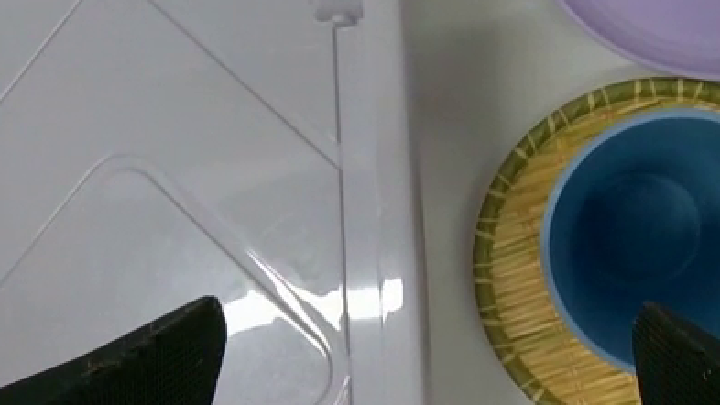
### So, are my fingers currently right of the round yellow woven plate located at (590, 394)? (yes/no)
No

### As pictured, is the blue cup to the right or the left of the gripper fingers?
Right

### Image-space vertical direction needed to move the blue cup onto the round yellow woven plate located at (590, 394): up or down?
Down

